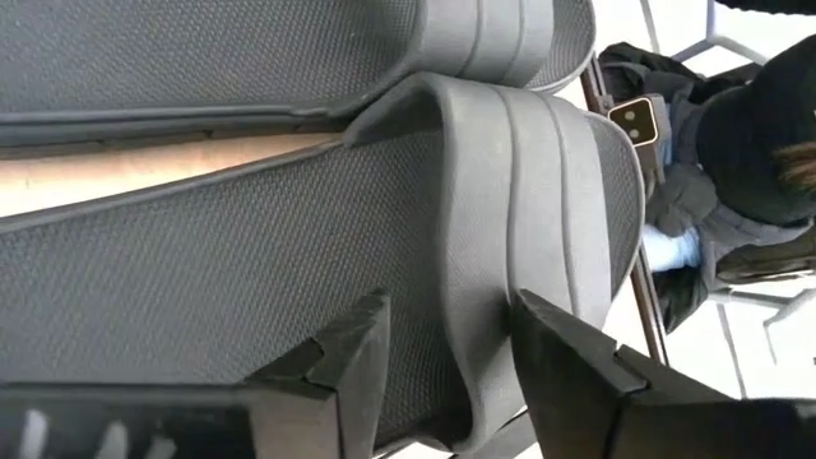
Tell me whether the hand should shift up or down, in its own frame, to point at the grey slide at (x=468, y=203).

Up.

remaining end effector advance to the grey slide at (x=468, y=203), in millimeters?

~9 millimeters.

